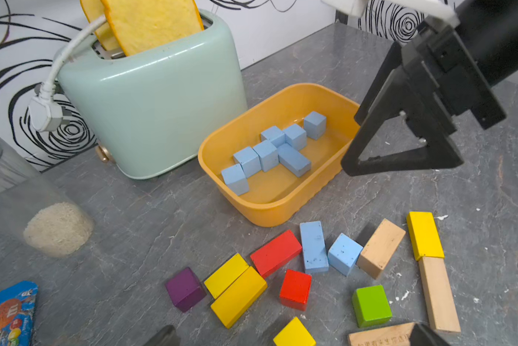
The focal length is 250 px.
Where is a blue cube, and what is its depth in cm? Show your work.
Location: (344, 253)
Edge pixels: (334, 267), (353, 240)
Size in the image = sqrt((353 - 334)**2 + (267 - 240)**2) = 33 px
Real size ~ 3.8 cm
Depth = focal length * real size / size in the image = 250 * 3.8 / 33 = 28.8 cm
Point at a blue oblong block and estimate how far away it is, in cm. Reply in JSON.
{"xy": [313, 247], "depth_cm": 30.8}
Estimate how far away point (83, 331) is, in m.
0.273
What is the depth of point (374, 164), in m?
0.188
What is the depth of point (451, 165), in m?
0.155
